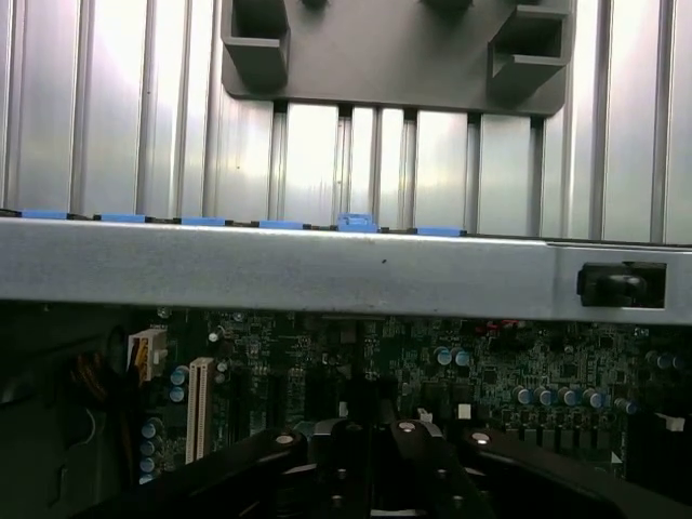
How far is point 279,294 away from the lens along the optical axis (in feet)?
0.290

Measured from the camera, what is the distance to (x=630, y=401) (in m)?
0.241

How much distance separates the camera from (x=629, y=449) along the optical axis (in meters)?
0.241

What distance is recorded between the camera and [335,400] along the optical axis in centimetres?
23.8

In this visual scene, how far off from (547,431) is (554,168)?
0.157m

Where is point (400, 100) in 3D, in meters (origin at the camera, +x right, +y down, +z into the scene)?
(0.034, -0.100, 0.258)

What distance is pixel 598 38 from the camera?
26.7 centimetres

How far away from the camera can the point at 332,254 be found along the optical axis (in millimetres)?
89

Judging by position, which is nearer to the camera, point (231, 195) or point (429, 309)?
point (429, 309)

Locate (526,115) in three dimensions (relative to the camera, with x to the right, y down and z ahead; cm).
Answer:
(11.3, -9.3, 26.3)

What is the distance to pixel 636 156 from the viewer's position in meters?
0.265

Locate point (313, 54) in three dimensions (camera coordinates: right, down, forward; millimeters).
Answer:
(-19, -127, 257)

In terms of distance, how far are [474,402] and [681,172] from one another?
19.6cm

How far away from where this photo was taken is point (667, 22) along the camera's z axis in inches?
10.55

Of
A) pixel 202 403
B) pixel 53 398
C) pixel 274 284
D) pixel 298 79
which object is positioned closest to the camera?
pixel 274 284

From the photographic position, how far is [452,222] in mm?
260

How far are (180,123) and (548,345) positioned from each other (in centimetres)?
25.5

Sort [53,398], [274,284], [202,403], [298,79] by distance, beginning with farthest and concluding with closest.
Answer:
1. [298,79]
2. [202,403]
3. [53,398]
4. [274,284]

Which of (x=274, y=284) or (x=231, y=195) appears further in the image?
(x=231, y=195)

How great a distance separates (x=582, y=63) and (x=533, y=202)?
0.095 m

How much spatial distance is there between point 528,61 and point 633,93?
9.6cm

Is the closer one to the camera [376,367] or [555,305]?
[555,305]
